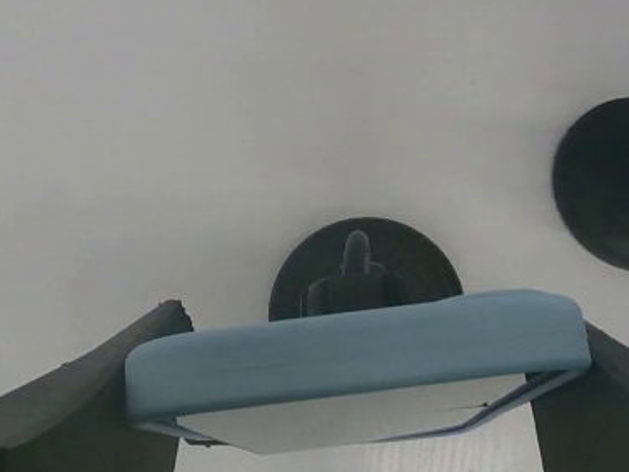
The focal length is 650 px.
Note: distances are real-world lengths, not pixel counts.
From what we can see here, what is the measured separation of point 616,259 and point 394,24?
0.672 feet

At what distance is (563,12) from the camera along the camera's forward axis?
423mm

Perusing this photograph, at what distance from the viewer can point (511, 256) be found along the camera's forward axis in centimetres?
38.8

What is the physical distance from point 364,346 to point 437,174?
1.011 ft

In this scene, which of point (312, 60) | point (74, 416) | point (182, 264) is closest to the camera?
point (74, 416)

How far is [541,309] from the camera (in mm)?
104

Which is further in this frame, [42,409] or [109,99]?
[109,99]

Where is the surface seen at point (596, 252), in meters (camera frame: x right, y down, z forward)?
(0.172, 0.010, 0.384)

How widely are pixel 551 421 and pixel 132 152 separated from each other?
33.5 centimetres

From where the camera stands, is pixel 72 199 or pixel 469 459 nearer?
pixel 469 459

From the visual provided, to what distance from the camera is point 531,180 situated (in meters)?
0.398

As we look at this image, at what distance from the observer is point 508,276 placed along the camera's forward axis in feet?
1.266

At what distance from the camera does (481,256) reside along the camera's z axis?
38.9 cm

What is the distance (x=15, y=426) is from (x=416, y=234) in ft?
1.038

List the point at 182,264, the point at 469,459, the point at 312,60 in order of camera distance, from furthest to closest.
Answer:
the point at 312,60 → the point at 182,264 → the point at 469,459

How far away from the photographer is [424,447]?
0.365m

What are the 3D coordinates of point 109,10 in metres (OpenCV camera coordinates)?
(-0.131, -0.144, 0.425)

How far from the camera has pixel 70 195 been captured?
0.399m

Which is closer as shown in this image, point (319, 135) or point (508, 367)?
point (508, 367)

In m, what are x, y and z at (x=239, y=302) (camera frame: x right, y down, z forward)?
(-0.043, 0.039, 0.384)

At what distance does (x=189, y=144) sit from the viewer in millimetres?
406

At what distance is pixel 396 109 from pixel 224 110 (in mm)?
107
